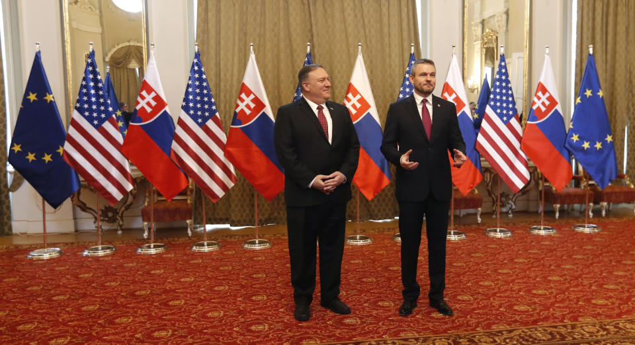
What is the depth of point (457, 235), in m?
6.156
